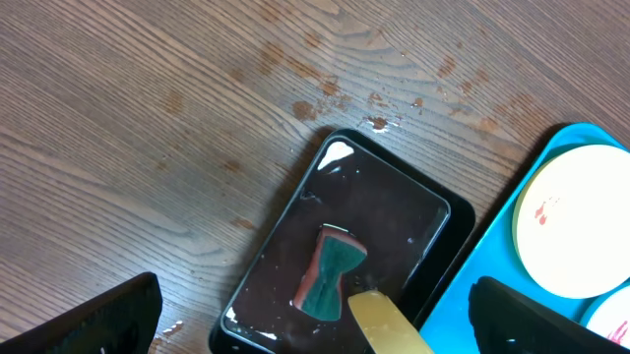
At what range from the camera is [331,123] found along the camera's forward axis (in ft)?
1.13

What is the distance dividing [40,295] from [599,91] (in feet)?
2.20

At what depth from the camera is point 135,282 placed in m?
0.08

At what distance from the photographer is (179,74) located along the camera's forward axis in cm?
32.0

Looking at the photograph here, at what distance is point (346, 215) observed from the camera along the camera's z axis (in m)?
0.36

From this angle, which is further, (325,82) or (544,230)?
(544,230)

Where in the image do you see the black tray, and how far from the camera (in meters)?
(285, 246), 0.352 meters

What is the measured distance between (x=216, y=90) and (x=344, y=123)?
0.14m

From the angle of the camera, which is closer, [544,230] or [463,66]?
[463,66]

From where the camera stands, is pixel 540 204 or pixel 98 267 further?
pixel 540 204

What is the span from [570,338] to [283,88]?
1.024 feet

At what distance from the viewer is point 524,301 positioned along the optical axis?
0.07 metres

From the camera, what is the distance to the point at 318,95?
340 millimetres

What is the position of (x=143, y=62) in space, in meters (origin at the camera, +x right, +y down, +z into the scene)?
(-0.171, -0.114, 0.314)

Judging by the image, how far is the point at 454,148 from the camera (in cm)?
36.7

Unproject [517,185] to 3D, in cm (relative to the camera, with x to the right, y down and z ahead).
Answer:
(24.2, 0.9, 38.3)

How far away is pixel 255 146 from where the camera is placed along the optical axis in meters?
0.34

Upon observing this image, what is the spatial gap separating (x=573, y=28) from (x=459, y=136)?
184 millimetres
